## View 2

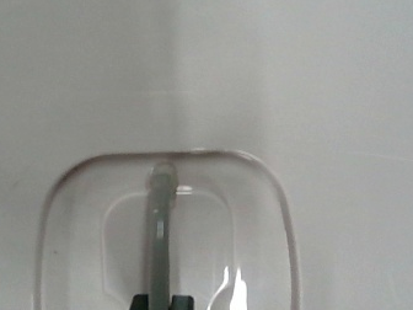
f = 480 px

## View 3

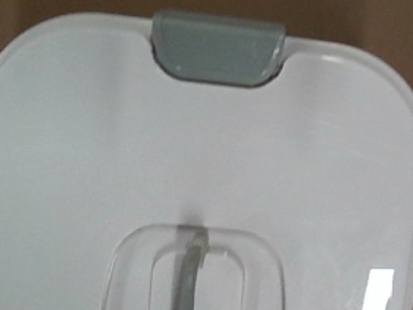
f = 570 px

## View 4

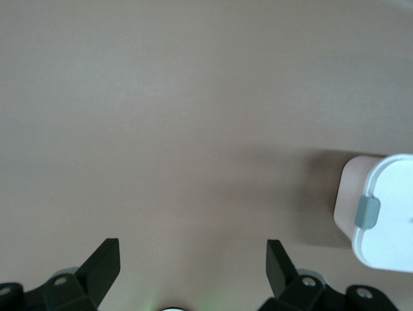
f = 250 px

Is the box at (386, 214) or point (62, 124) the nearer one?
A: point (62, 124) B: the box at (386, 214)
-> B
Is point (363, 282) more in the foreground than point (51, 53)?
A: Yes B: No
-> B
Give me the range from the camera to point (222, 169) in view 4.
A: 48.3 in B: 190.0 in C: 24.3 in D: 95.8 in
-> C
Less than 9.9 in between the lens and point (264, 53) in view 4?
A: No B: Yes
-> A
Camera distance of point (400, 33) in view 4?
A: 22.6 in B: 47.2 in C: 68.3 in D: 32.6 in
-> A
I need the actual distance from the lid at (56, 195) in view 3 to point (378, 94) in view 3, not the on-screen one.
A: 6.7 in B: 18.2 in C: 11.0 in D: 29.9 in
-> A
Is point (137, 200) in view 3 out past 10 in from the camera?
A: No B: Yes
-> B
